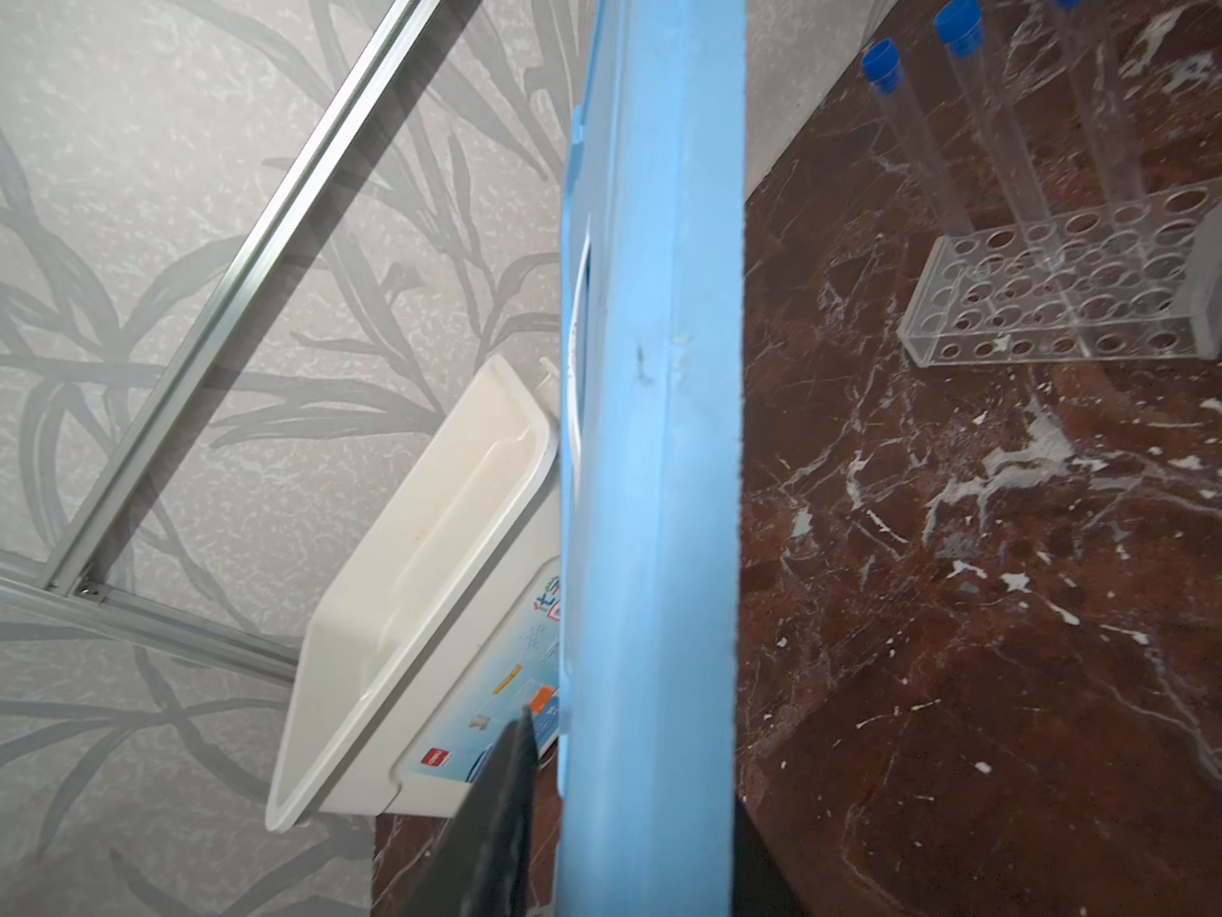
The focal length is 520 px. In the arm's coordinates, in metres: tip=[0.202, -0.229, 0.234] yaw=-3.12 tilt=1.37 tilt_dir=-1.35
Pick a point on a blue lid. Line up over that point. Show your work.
Blue lid: pixel (957, 30)
Where the gripper would land: (990, 911)
Offset right in the picture ≈ 0.174 m (measured in the arm's xy plane; from this camera angle, the point appears left of the landing spot)
Offset up in the picture ≈ 0.265 m
Picture right, in the arm's axes = (cos(yaw), sin(yaw)) = (cos(-3.12), sin(-3.12)) = (-1.000, -0.022)
Picture up, in the arm's axes = (-sin(yaw), cos(yaw)) = (0.022, -1.000)
Move = offset right × picture right + offset up × picture up = 0.174 × (-1.000, -0.022) + 0.265 × (0.022, -1.000) = (-0.168, -0.269) m
Target = tip + move = (0.202, -0.229) + (-0.168, -0.269) = (0.034, -0.498) m
Distance to move = √((-0.168)² + (-0.269)²) = 0.317 m
Lined up to begin with (within 0.02 m)? 0.317 ≥ 0.02, so no
